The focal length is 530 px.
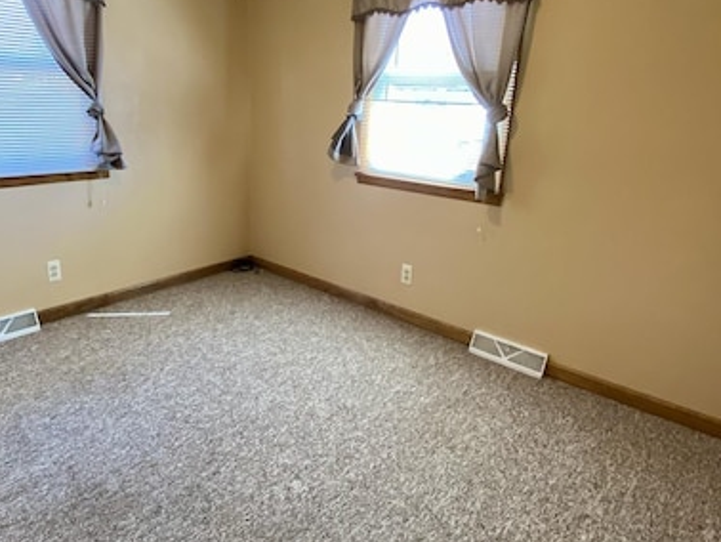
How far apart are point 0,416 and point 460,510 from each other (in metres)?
1.90

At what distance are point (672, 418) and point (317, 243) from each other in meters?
2.24

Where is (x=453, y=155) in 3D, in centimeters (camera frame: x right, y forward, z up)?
(50, 297, 65)

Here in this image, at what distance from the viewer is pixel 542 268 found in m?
2.74

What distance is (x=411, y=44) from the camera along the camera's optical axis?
294cm

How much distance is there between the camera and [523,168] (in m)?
2.68

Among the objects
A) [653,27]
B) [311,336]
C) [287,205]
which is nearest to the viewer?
[653,27]

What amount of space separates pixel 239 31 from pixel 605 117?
2523 millimetres

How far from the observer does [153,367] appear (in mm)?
2686

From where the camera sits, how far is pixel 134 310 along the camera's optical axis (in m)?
3.32

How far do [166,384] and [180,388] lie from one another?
8 centimetres

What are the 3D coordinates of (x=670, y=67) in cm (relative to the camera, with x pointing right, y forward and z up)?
(124, 218, 83)

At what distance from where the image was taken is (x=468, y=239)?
2967mm

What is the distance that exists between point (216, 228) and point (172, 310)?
2.65 ft

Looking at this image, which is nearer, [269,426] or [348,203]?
[269,426]

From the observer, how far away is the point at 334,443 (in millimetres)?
2218

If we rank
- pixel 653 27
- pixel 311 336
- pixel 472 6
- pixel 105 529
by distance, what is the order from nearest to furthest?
pixel 105 529 → pixel 653 27 → pixel 472 6 → pixel 311 336

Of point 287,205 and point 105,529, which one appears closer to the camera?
point 105,529

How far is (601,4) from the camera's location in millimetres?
2275

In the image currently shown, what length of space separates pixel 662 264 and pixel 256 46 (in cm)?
287

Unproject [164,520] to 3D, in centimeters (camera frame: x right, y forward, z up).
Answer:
(-65, 179, -81)

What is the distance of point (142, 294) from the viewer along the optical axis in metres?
3.53

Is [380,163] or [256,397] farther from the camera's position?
[380,163]
